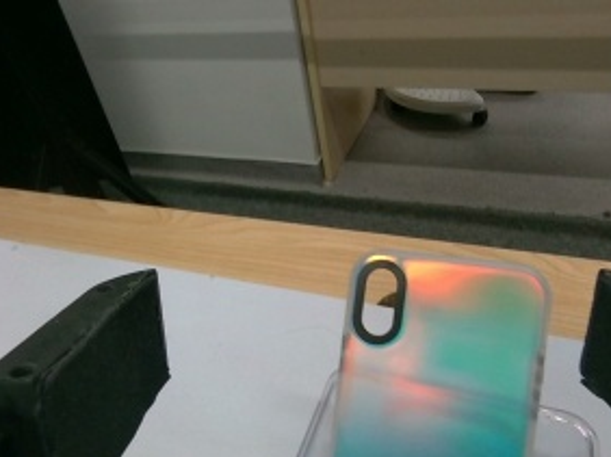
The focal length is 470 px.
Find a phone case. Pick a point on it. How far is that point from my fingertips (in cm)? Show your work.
Where the fingertips would meet: pixel (367, 286), depth ≈ 11.2 cm
Phone case: pixel (440, 375), depth ≈ 17.2 cm
Ahead = object depth - fingertip depth = 17.2 - 11.2 = 6.0 cm
Right of the fingertips ≈ 3.1 cm
Down from the fingertips ≈ 3.6 cm
Straight-line distance = √(ahead² + right² + down²) = √(6.0² + 3.1² + 3.6²) = 7.7 cm
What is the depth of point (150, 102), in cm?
156.6
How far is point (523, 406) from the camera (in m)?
0.164
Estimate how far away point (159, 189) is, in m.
1.694
